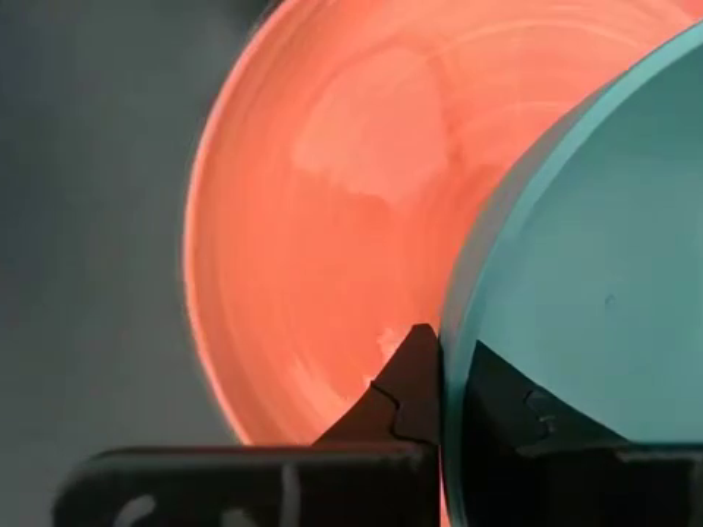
In this image, the depth of pixel (630, 28) is roughly 18.1 centimeters.
The camera is separated from pixel (315, 404) by 19.1 centimeters.
The distance of pixel (374, 318) from pixel (315, 404) is about 4.1 centimeters.
Comparing pixel (240, 199) with pixel (604, 100), the object at greater depth is pixel (240, 199).
For pixel (374, 318) versus pixel (566, 368), the deeper object is pixel (374, 318).
Along the camera's viewing axis, pixel (110, 185) is 19.8 centimeters out.
Measured in 3D, the distance from pixel (604, 100) to pixel (110, 185) is 18.4 centimeters.
distance from pixel (240, 199) to pixel (566, 368) is roughly 12.2 centimeters
